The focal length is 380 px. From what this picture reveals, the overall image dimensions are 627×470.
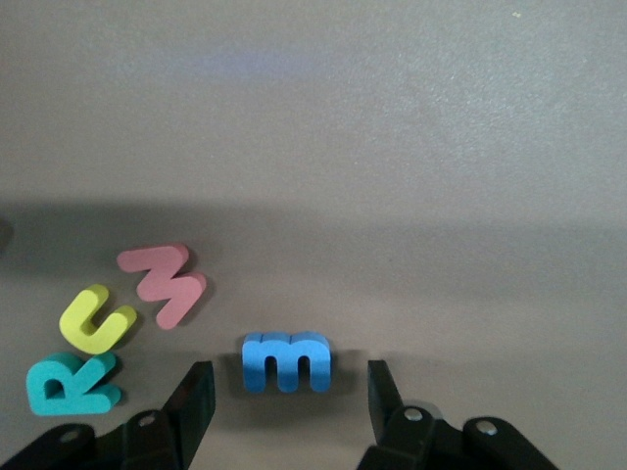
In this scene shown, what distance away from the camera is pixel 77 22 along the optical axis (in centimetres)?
14.0

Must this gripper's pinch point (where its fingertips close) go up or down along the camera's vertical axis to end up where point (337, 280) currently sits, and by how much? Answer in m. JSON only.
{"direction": "up", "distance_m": 0.041}

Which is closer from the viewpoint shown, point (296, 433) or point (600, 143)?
point (600, 143)

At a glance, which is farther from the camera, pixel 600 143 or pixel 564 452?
pixel 564 452

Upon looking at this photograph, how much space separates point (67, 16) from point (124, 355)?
13.7 cm

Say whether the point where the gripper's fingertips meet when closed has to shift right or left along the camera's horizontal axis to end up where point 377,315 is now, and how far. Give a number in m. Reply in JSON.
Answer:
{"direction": "right", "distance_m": 0.037}

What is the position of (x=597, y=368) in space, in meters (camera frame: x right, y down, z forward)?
(0.125, 0.059, 0.167)

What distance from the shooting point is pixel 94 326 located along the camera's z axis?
16.0 centimetres

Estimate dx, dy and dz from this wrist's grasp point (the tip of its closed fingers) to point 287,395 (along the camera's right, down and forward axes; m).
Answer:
(-0.002, 0.011, 0.004)

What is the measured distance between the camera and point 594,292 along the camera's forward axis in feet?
0.525

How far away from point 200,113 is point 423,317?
124 millimetres

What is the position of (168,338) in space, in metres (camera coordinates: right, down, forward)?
(-0.063, 0.044, 0.163)

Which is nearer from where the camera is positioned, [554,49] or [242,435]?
[554,49]

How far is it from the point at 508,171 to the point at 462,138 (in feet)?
0.076

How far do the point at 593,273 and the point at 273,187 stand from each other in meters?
0.139

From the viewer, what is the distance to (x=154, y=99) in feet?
0.475

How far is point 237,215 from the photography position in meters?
0.153

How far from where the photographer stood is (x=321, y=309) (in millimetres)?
161

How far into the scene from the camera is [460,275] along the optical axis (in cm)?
15.8

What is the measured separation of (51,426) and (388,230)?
0.174 m

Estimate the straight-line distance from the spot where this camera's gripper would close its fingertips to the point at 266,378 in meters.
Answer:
0.011

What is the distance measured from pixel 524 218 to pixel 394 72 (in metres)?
0.079

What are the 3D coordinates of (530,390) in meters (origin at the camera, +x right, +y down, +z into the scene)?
(0.096, 0.069, 0.168)

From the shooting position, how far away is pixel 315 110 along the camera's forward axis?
0.146 meters

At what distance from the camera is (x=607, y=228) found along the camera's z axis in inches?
6.10
